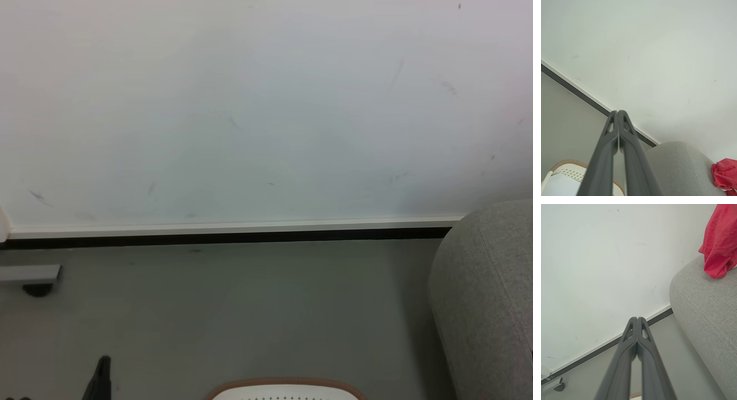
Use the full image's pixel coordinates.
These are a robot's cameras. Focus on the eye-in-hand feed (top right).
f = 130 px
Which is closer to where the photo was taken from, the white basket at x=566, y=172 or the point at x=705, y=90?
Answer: The white basket at x=566, y=172
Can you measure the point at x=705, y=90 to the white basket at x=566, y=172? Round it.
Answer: ~77 centimetres
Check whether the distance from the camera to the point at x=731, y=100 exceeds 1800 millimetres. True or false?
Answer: False
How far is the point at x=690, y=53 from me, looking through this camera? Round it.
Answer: ~67 centimetres
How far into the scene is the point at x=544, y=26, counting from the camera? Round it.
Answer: ~54 centimetres
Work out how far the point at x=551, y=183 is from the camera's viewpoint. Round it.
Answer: ~35 centimetres
